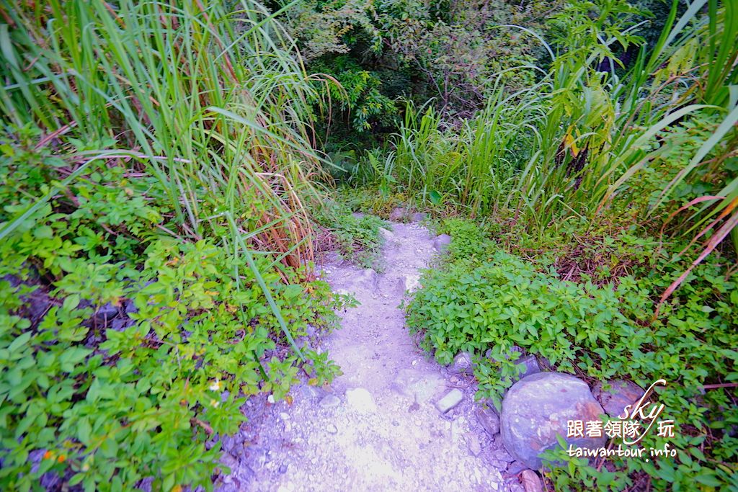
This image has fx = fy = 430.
the small stone at column 617, row 395 range from camera (m) = 1.83
true distance the small stone at column 617, row 395 to the dark rock at column 546, row 416 (m) = 0.34
the dark rock at column 546, row 416 depth value (m) = 1.76
the point at column 684, row 282 distance from viewpoint (m) = 1.96
sensor-to-point at column 24, row 104 distance (m) = 1.77
distance camera to the point at column 625, row 350 (m) = 1.89
measured depth of the point at column 592, row 376 (m) = 1.88
